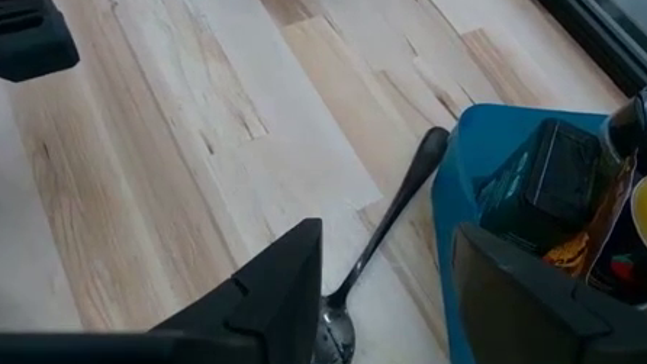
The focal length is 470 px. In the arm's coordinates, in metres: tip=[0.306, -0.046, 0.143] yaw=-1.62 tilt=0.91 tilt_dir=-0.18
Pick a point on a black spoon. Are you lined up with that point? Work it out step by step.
Black spoon: at (334, 348)
Where the gripper would land if lowered straight down: (315, 352)
Gap right in the picture: about 0.007 m
Gap up in the picture: about -0.001 m
Picture right, in the arm's axes = (cos(yaw), sin(yaw)) = (cos(-1.62), sin(-1.62)) = (-0.049, -0.999)
Picture up, in the arm's axes = (-sin(yaw), cos(yaw)) = (0.999, -0.049)
Move = gap right * picture right + gap up * picture up = 0.007 * (-0.049, -0.999) + (-0.001) * (0.999, -0.049) = (-0.001, -0.007) m
Target = tip + move = (0.306, -0.046) + (-0.001, -0.007) = (0.305, -0.053) m
Distance to move = sqrt((-0.001)^2 + (-0.007)^2) = 0.007 m
Lined up (within 0.02 m)? 0.007 < 0.02, so yes
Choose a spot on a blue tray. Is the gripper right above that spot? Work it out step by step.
Blue tray: at (495, 128)
Where the gripper would land if lowered straight down: (315, 352)
Gap right in the picture: about 0.091 m
Gap up in the picture: about 0.112 m
Picture right, in the arm's axes = (cos(yaw), sin(yaw)) = (cos(-1.62), sin(-1.62)) = (-0.049, -0.999)
Picture up, in the arm's axes = (-sin(yaw), cos(yaw)) = (0.999, -0.049)
Move = gap right * picture right + gap up * picture up = 0.091 * (-0.049, -0.999) + 0.112 * (0.999, -0.049) = (0.107, -0.096) m
Target = tip + move = (0.306, -0.046) + (0.107, -0.096) = (0.413, -0.142) m
Distance to move = sqrt(0.107^2 + (-0.096)^2) = 0.144 m
Lined up (within 0.02 m)? 0.144 >= 0.02, so no
